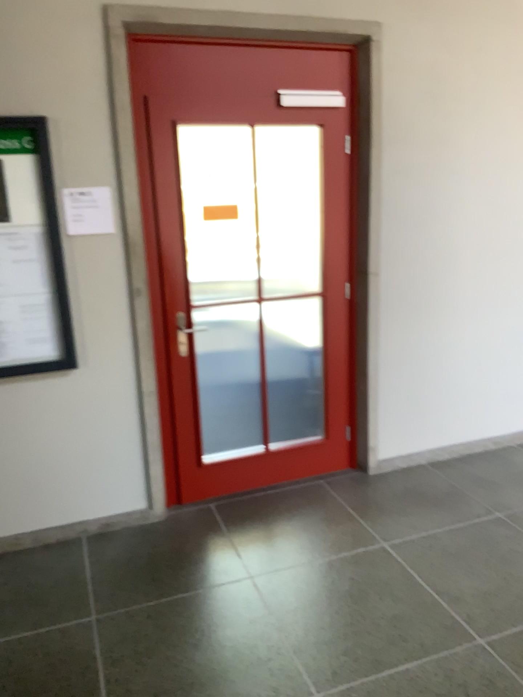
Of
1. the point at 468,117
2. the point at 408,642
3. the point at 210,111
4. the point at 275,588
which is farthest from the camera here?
the point at 468,117

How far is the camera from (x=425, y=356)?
3562mm

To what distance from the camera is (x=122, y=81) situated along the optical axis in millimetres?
2684

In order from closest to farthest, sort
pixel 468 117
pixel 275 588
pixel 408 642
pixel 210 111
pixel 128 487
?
1. pixel 408 642
2. pixel 275 588
3. pixel 210 111
4. pixel 128 487
5. pixel 468 117

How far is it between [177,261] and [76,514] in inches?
54.6

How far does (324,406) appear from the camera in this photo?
3.50 m

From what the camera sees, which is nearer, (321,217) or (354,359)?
(321,217)

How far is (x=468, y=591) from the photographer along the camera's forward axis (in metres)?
2.45

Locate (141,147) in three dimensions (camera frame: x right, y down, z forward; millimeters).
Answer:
(-557, -910, 2752)

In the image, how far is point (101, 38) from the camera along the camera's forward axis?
2.59 meters

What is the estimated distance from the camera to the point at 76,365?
9.30ft

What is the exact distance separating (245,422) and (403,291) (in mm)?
1188

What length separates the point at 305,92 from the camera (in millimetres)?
2986

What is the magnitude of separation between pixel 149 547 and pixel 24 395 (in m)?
0.94

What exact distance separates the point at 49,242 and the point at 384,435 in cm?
221

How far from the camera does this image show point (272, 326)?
3195mm

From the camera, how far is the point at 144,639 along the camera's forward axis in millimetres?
2240

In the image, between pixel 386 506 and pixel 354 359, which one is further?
pixel 354 359

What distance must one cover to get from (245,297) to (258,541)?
124 cm

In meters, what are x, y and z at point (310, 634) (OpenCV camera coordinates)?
(0.19, 1.12, 2.24)

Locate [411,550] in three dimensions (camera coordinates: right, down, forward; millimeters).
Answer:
(705, 977, 2738)

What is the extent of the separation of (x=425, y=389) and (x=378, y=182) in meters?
1.29

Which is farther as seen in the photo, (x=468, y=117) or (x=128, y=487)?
(x=468, y=117)
